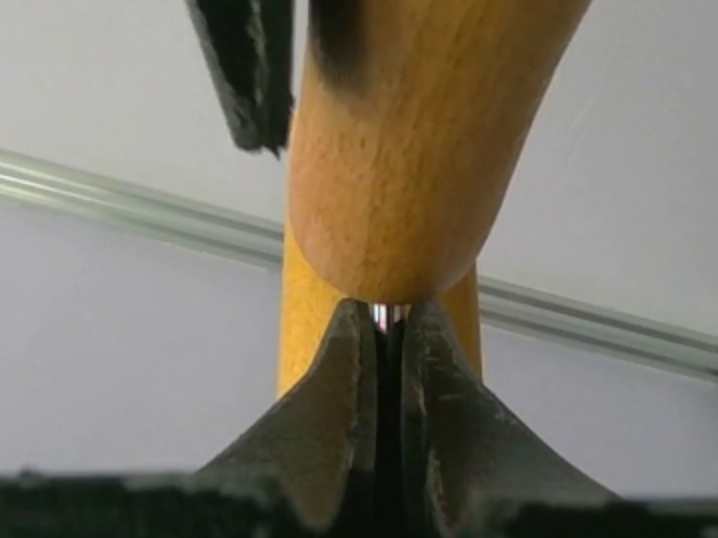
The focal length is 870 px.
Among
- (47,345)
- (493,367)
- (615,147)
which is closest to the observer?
(615,147)

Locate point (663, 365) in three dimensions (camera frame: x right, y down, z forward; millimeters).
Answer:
(272, 85, 767)

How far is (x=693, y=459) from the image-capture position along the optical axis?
71.2cm

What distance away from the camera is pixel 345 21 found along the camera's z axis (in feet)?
0.259

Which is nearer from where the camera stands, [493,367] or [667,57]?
[667,57]

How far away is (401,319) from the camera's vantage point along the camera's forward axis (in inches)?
4.99

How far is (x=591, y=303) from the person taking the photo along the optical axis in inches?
30.28

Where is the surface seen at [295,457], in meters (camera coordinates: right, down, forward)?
(-0.006, 0.018, 0.085)

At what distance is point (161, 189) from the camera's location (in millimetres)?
771

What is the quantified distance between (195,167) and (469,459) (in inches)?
27.07

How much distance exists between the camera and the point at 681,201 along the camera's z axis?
66.6cm

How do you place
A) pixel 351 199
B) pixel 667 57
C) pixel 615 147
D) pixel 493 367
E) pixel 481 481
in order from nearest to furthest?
pixel 481 481, pixel 351 199, pixel 667 57, pixel 615 147, pixel 493 367

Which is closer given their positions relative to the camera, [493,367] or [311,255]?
[311,255]

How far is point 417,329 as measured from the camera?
123 mm

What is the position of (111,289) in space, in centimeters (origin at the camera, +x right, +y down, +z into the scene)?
(-20.3, 1.5, 72.9)

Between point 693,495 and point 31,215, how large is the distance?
0.601 m

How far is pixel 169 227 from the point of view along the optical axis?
76.4 cm

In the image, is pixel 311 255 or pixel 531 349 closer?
pixel 311 255

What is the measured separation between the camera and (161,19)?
0.642 metres

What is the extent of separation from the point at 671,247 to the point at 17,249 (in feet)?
1.788

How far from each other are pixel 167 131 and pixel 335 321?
0.624 m

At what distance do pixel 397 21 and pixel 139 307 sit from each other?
0.673 meters

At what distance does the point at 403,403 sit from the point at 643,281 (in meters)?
0.680
